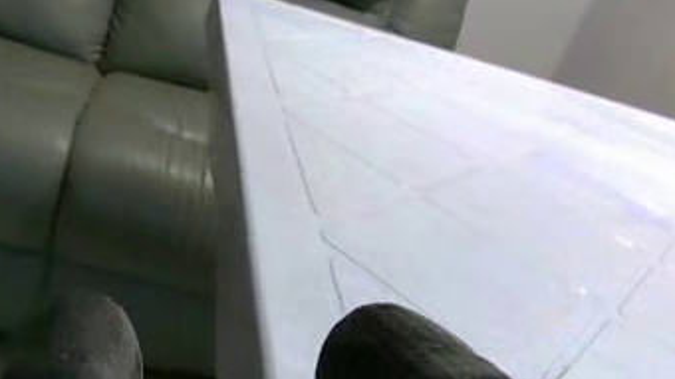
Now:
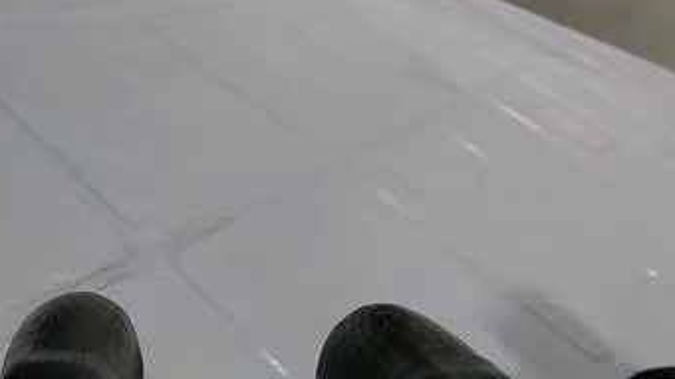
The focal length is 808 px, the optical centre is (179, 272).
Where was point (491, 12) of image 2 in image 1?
[664, 135]
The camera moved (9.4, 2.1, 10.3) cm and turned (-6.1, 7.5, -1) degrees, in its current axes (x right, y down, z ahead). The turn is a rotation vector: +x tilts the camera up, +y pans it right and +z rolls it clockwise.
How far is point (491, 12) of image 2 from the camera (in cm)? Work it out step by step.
In image 1: (664, 135)
Lens distortion: small
Without the rotation = (664, 135) rotated by (6.1, -7.5, 1) degrees = (542, 64)
Parallax in y = 64 - 12 = 52 px
Pixels from centre = 64 - 272 = -208 px
Depth = (focal length × move down - pixels from centre × move ahead) / parallax = (808 × 2.1 - (-208) × 10.3) / 52 = (1696.8 - (-2142.4)) / 52 = 3839.2 / 52 = 73.8 cm
